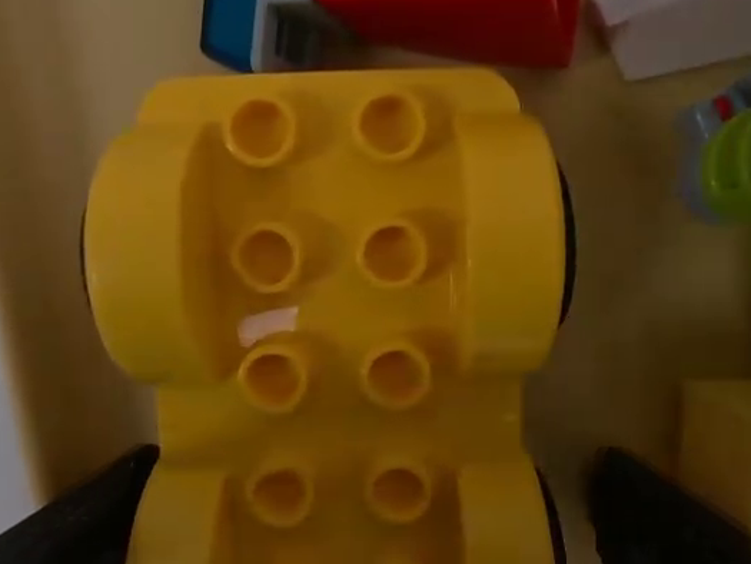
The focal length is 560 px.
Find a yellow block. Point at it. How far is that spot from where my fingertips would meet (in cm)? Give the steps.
Where the fingertips would meet: pixel (377, 478), depth ≈ 9.5 cm
Yellow block: pixel (325, 252), depth ≈ 6.8 cm
Ahead = object depth - fingertip depth = 6.8 - 9.5 = -2.7 cm
Right of the fingertips ≈ -0.6 cm
Down from the fingertips ≈ -3.7 cm
Total distance = √(ahead² + right² + down²) = √((-2.7)² + (-0.6)² + (-3.7)²) = 4.6 cm
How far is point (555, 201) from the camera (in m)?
0.062
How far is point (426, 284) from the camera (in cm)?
6.8
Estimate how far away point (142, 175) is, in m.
0.062
